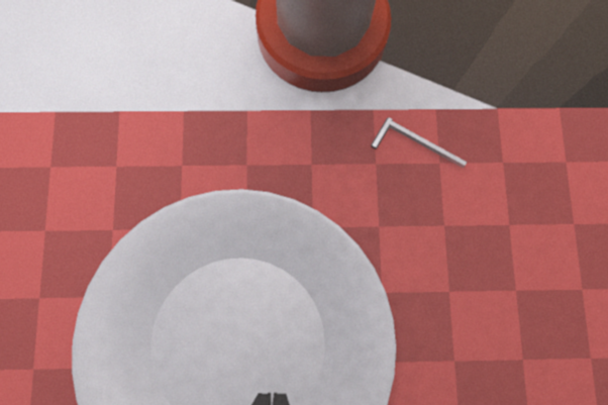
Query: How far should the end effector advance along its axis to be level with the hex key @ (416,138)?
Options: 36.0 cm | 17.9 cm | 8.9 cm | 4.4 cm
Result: 17.9 cm
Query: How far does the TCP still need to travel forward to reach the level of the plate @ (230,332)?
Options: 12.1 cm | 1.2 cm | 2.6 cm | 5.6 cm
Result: 12.1 cm
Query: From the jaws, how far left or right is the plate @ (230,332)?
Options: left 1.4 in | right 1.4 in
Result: left 1.4 in
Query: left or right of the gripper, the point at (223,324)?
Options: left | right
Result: left
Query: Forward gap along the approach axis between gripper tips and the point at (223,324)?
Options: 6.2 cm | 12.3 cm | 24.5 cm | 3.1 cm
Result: 12.3 cm
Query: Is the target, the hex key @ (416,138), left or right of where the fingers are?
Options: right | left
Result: right
